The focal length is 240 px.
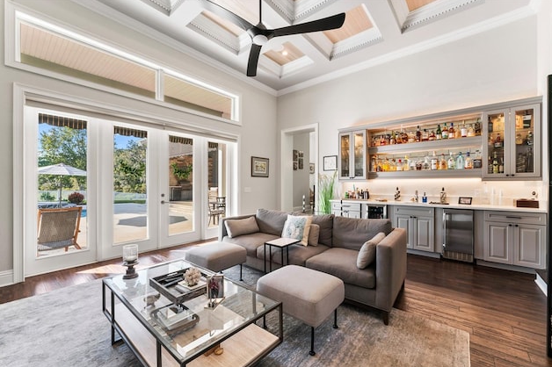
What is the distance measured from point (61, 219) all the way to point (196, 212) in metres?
2.15

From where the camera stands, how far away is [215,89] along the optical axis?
5.13 m

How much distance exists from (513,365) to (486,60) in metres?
4.30

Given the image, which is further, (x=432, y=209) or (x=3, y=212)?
(x=432, y=209)

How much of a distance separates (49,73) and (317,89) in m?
4.93

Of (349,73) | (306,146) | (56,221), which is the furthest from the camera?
(306,146)

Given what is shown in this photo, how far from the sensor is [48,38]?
3.12 m

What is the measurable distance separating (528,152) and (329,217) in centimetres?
300

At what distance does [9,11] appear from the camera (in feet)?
8.99

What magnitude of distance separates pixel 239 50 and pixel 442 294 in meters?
5.10

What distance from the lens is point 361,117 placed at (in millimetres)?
5167

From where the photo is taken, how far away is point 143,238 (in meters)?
4.23

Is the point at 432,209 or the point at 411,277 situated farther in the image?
the point at 432,209

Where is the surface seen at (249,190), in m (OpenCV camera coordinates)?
(-0.67, 0.18, 5.84)

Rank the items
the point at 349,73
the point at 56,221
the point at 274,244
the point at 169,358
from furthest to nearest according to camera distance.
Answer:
the point at 349,73
the point at 56,221
the point at 274,244
the point at 169,358

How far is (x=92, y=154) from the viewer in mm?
3634

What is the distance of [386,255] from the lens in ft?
6.84

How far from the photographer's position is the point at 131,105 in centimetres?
381

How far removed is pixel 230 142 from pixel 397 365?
15.9ft

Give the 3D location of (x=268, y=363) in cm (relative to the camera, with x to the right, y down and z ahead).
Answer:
(-5, 126, 165)

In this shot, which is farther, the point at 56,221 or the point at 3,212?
the point at 56,221

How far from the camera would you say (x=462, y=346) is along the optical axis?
1830 millimetres

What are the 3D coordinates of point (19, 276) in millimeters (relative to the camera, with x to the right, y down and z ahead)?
(-3145, 1137, 2867)
